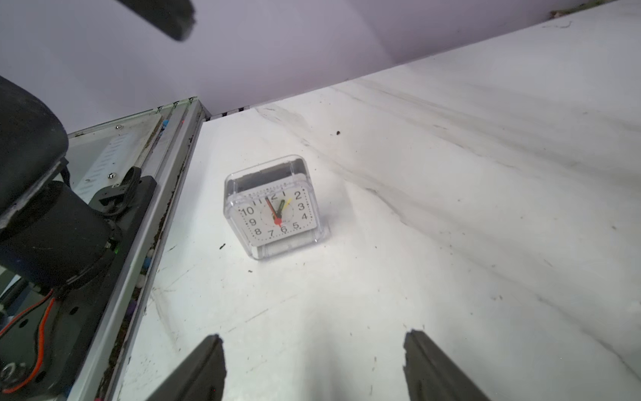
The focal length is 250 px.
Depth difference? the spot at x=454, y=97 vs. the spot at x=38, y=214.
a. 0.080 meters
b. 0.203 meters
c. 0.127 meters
c. 0.127 meters

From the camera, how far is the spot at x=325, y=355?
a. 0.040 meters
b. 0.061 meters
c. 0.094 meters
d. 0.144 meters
d. 0.144 meters

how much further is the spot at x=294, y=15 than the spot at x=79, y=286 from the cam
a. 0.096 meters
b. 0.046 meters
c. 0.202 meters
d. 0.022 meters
c. 0.202 meters

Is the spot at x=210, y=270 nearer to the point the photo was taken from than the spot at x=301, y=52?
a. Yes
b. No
a. Yes

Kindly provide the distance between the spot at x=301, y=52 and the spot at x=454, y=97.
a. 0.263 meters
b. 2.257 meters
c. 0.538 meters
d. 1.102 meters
a. 0.263 meters

